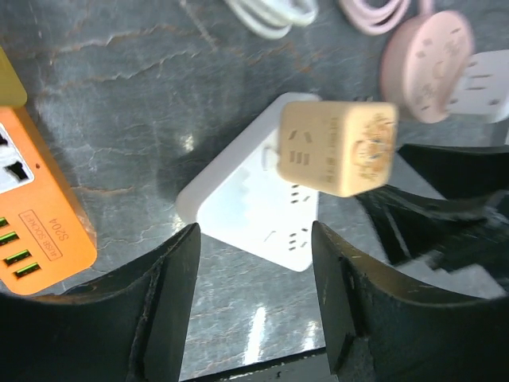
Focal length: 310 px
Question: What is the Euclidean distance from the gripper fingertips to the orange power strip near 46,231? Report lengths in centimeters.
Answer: About 12.3 cm

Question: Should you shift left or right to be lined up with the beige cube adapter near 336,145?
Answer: Right

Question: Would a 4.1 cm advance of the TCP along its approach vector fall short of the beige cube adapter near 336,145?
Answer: Yes

